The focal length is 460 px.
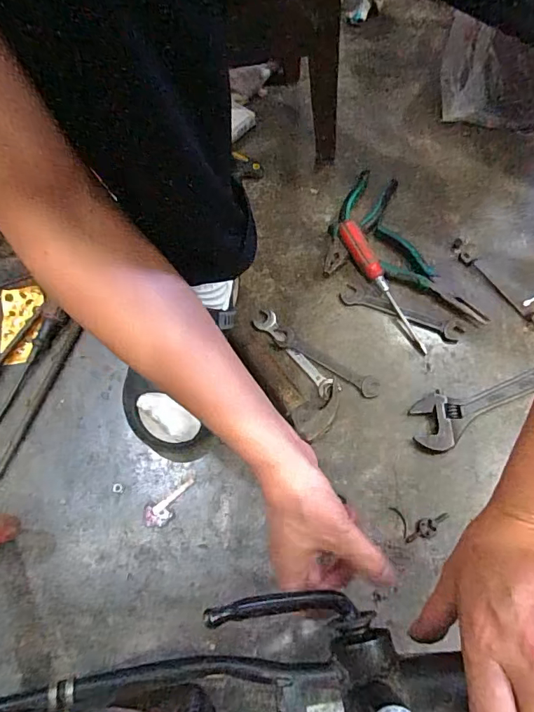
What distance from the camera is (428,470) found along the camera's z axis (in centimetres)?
52.7

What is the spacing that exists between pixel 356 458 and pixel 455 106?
1.890 feet

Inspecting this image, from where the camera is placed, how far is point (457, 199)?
2.229 feet

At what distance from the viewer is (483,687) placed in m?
0.258

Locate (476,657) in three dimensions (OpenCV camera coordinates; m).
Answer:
(0.121, 0.175, 0.267)

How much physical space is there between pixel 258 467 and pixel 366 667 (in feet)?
0.506

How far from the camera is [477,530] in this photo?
1.015 feet

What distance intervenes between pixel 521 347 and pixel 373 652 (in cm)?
41.8

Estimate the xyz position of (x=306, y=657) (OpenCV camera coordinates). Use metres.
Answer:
(0.038, 0.293, 0.447)

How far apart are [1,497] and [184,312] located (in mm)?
356

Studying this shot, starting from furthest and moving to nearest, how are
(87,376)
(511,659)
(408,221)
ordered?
(408,221), (87,376), (511,659)

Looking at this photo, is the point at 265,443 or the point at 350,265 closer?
the point at 265,443

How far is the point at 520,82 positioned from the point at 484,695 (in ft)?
2.482

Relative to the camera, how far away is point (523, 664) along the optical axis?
254 millimetres

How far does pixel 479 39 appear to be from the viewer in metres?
0.656

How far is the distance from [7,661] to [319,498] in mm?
360

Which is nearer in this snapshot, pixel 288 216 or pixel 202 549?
pixel 202 549

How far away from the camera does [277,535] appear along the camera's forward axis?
36.0 cm

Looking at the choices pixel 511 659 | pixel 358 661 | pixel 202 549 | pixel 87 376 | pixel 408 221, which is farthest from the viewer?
pixel 408 221

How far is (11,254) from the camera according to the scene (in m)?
0.615

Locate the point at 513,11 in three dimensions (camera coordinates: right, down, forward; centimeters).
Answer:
(24.0, -33.6, 44.9)

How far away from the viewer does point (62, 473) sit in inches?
21.26

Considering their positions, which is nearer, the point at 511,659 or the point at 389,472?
the point at 511,659
